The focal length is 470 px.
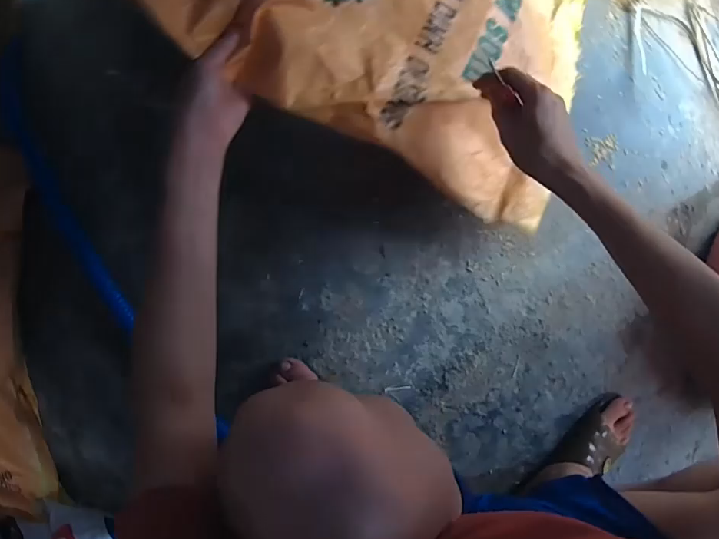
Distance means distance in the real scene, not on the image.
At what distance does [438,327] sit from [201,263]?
1.015 ft

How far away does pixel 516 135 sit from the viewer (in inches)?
14.08

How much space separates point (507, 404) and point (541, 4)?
0.524 metres

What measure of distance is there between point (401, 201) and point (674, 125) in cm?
42.3

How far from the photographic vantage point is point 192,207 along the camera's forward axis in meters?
0.364

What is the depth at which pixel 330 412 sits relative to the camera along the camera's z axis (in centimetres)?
21.1

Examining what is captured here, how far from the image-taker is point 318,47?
39.4 centimetres

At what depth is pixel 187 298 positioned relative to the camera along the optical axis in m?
0.353

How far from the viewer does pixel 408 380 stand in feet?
1.882

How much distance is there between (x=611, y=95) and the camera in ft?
1.786

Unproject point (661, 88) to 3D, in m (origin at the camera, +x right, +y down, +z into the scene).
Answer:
(0.429, -0.261, 0.544)

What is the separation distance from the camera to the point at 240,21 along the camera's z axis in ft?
1.205

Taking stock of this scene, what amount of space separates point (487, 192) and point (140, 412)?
39.8 cm

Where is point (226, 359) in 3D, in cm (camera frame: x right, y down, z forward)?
(-14.9, 9.9, 50.1)

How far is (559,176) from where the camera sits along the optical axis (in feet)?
1.101

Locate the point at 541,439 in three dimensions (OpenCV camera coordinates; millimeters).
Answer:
(241, 243, 594)
